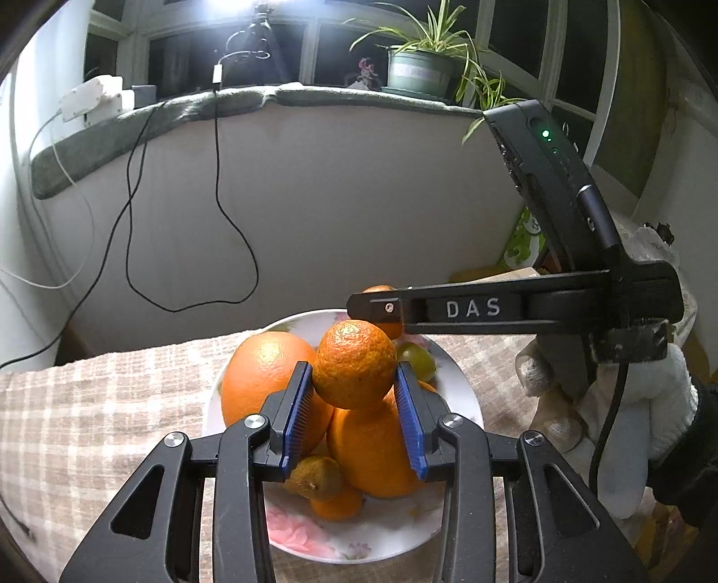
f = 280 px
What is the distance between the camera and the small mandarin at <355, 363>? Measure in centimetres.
10.3 centimetres.
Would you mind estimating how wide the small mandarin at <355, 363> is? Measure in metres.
0.033 metres.
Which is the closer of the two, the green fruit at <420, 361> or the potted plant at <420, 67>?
The green fruit.
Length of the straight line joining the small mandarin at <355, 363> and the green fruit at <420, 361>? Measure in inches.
3.4 inches.
